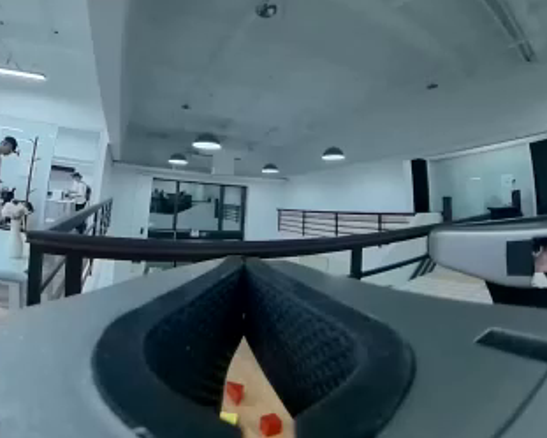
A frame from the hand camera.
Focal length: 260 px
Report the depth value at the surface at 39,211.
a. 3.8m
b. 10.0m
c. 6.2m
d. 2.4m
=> a.
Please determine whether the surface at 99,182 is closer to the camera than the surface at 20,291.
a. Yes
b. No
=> b.
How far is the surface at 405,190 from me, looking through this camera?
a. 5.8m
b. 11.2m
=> a.
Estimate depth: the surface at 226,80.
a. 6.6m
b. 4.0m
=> b.
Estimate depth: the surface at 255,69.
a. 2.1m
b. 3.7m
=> b.
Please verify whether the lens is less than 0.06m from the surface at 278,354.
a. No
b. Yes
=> a.
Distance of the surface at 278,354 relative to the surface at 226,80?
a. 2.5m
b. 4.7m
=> b.
